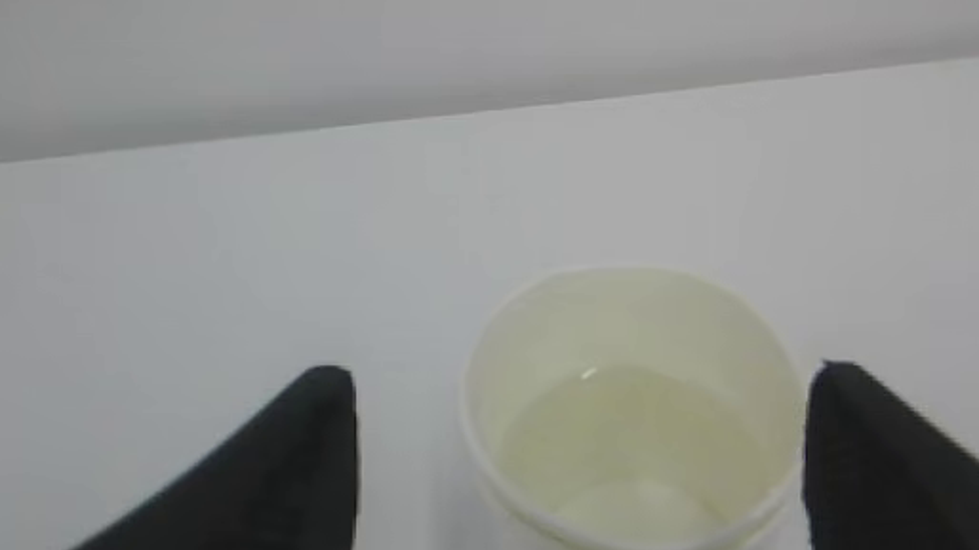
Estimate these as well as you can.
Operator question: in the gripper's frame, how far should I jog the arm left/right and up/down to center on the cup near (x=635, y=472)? right 1.5 cm, down 7.5 cm
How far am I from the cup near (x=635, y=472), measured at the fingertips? around 11.7 cm
